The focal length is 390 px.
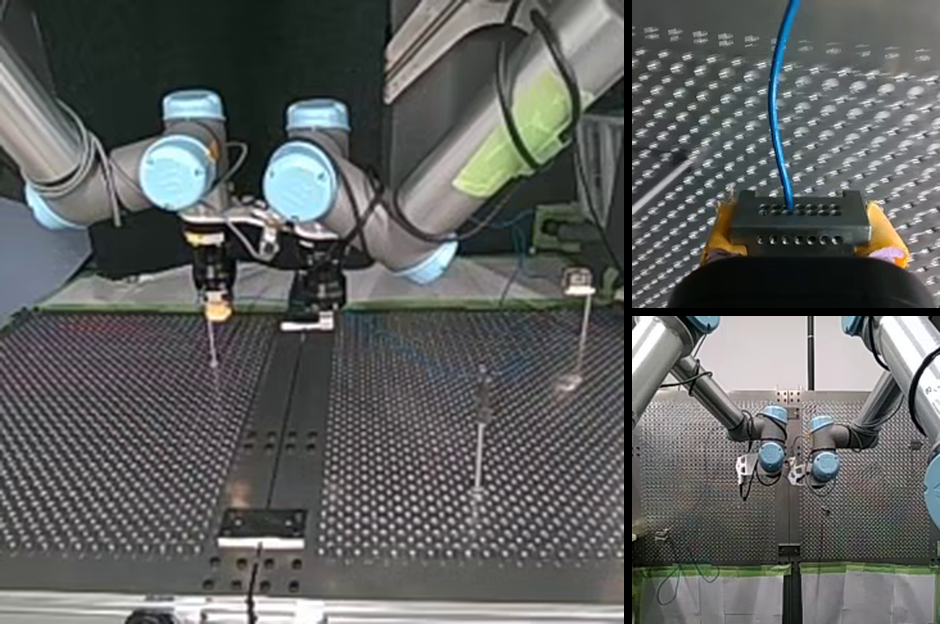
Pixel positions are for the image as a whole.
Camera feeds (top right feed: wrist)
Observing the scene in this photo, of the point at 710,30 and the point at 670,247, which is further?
the point at 670,247

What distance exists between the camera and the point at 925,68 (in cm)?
26.3

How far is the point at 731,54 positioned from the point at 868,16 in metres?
0.103

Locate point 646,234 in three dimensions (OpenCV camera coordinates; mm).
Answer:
(-140, 81, 389)

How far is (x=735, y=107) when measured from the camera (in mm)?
309

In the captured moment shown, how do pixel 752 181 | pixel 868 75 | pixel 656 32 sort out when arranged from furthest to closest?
pixel 752 181 → pixel 656 32 → pixel 868 75

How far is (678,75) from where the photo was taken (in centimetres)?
30.9

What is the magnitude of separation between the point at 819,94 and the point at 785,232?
0.190 m

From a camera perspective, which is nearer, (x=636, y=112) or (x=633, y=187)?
(x=636, y=112)

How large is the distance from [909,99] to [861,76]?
3.8 cm

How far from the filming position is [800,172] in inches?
12.53

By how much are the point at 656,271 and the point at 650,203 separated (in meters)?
0.084

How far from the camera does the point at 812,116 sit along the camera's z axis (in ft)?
0.971

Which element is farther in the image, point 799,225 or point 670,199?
point 670,199

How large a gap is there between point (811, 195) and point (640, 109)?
162mm

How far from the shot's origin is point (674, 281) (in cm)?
40.5

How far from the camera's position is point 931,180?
294 mm

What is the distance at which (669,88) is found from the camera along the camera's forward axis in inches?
12.43

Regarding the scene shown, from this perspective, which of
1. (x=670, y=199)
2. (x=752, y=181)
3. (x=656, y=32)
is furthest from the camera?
(x=670, y=199)

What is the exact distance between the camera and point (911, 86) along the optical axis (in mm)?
270

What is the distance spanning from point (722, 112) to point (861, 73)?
4.48 inches

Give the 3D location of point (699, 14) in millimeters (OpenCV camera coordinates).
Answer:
(-63, -101, 286)

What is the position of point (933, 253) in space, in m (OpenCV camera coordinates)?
(0.122, 0.083, 0.318)
